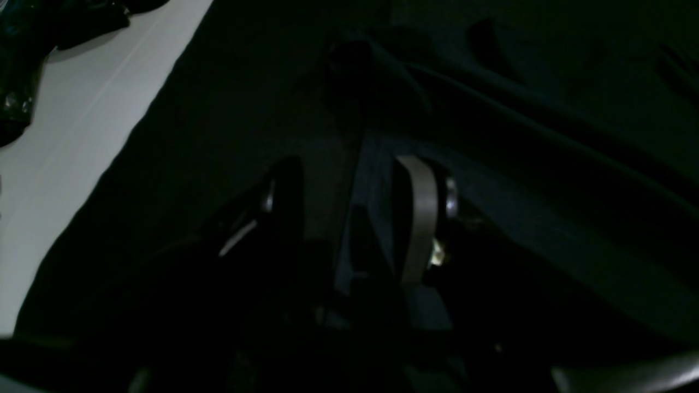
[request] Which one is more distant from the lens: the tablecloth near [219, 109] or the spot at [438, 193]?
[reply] tablecloth near [219, 109]
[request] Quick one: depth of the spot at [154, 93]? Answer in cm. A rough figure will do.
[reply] 25
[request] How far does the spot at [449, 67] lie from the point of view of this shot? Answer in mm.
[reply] 213
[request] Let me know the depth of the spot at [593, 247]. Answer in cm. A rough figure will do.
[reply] 16
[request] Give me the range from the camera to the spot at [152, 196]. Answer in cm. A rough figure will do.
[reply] 20
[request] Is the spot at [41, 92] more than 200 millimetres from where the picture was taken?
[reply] Yes
